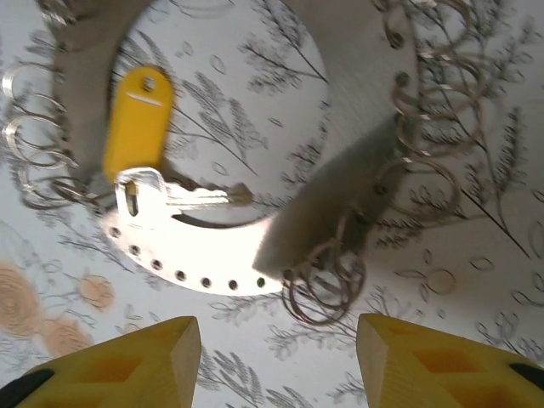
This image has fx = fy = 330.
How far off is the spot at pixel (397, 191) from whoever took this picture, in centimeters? approx. 10.9 centimeters
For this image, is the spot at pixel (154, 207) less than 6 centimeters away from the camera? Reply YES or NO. NO
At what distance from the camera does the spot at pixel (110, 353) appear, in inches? approx. 2.8 inches
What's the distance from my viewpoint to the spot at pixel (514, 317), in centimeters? approx. 10.7 centimeters
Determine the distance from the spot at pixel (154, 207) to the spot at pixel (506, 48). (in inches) approx. 5.1 inches
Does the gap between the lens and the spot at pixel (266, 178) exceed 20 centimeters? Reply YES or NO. NO
